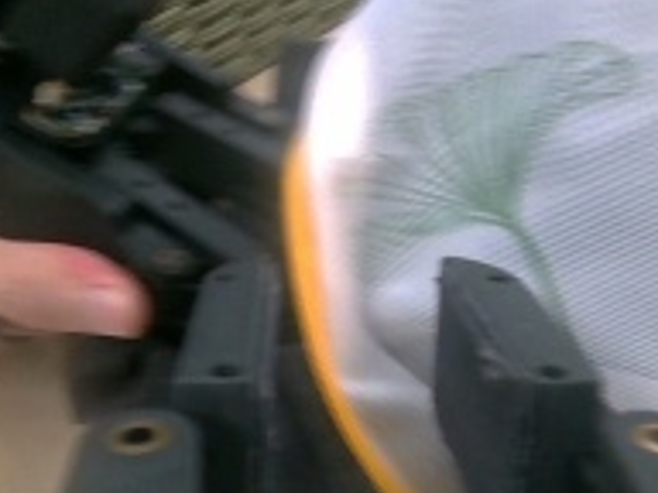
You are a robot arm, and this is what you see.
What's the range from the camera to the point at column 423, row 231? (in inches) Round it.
5 in
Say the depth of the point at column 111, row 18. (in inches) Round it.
6 in
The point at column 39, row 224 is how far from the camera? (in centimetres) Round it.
18 cm
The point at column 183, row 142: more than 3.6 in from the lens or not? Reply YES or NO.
YES
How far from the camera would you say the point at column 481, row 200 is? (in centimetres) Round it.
12 cm
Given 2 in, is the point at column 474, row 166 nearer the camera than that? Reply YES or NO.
NO
